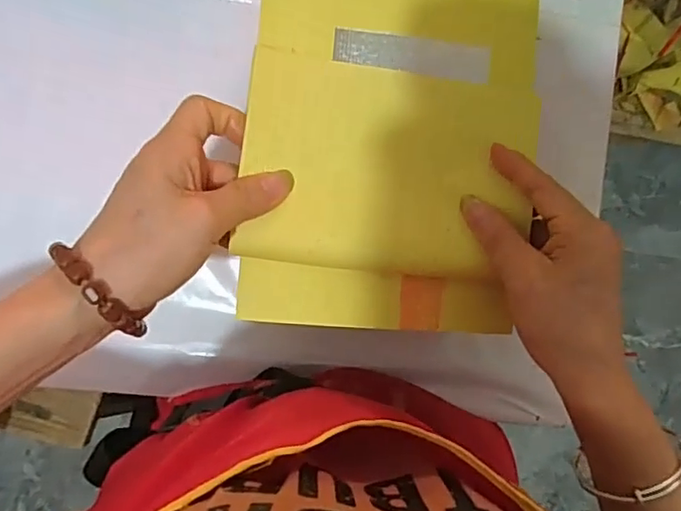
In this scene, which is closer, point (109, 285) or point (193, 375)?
point (109, 285)

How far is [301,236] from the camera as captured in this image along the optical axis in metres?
0.302

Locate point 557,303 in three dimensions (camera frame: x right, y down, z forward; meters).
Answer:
(0.107, 0.024, 0.273)

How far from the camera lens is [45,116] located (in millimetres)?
462

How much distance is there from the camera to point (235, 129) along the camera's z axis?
30.0 centimetres

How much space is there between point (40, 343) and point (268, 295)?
113mm

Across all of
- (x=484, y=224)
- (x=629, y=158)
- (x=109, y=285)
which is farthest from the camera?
(x=629, y=158)

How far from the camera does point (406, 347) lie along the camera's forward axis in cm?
45.5

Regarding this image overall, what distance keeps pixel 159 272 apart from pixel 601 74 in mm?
373

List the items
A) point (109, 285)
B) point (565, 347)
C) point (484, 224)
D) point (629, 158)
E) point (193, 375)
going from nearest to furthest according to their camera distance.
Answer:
point (109, 285) < point (565, 347) < point (484, 224) < point (193, 375) < point (629, 158)

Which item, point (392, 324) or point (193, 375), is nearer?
point (392, 324)

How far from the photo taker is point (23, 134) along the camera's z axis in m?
0.459

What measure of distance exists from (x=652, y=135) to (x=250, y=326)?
118.3 cm

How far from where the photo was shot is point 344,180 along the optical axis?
11.98 inches

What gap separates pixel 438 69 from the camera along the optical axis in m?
0.318

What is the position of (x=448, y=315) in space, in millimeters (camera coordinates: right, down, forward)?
(63, 35, 325)

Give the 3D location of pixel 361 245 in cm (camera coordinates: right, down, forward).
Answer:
(1.2, -0.6, 30.7)

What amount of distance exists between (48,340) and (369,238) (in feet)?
0.506

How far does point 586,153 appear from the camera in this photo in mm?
442

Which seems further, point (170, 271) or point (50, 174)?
point (50, 174)

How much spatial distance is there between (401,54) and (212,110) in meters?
0.109

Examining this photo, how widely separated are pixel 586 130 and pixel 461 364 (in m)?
0.213

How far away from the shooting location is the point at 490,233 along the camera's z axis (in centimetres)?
29.5
